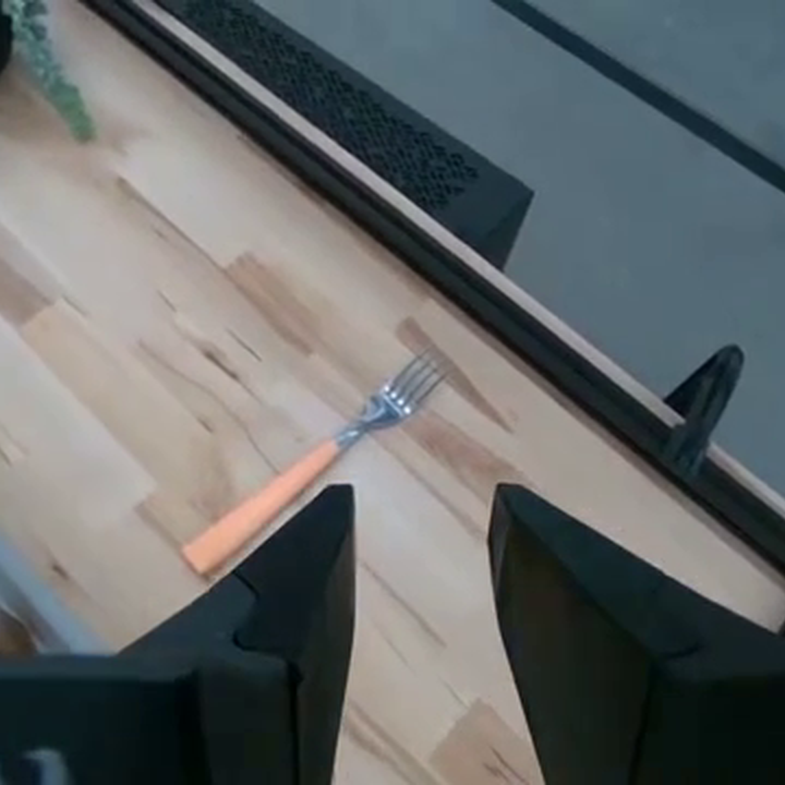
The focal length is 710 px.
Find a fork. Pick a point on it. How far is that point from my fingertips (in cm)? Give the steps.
Where the fingertips would meet: pixel (424, 516), depth ≈ 10.9 cm
Fork: pixel (400, 395), depth ≈ 46.4 cm
Ahead = object depth - fingertip depth = 46.4 - 10.9 = 35.5 cm
Right of the fingertips ≈ 1.8 cm
Down from the fingertips ≈ -1.9 cm
Total distance = sqrt(ahead^2 + right^2 + down^2) = sqrt(35.5^2 + 1.8^2 + (-1.9)^2) = 35.6 cm
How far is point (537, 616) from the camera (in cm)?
8.3
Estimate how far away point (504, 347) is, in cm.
48.5
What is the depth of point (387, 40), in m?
1.869
